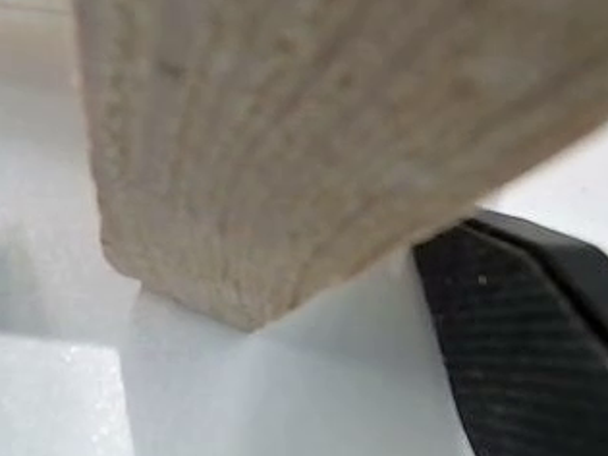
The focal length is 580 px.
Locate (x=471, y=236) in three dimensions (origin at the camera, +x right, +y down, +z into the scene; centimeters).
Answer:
(2.2, 0.1, 8.4)

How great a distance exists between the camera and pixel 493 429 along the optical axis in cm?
8.2

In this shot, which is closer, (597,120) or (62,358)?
(597,120)

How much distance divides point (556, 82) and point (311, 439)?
6.9 cm

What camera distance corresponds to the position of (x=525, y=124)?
4.9 cm

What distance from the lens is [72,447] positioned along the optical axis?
3.53 inches

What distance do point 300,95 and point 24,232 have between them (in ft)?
0.253

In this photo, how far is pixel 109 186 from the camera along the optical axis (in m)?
0.061

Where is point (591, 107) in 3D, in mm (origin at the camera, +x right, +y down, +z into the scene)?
(20, -9, 46)

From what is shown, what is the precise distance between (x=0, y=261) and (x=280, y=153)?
73 mm

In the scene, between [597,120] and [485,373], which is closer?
[597,120]

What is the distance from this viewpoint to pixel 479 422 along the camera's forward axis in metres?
0.084

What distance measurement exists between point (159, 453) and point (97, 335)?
0.071 ft

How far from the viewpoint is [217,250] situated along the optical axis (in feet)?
0.227

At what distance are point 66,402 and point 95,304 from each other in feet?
0.055

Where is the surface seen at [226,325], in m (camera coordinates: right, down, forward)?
(-0.013, 0.017, 0.099)

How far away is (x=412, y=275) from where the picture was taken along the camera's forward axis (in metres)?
0.106

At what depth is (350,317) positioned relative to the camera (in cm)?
10.3

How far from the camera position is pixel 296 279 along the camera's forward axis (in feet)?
0.237

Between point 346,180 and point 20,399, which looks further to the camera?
point 20,399
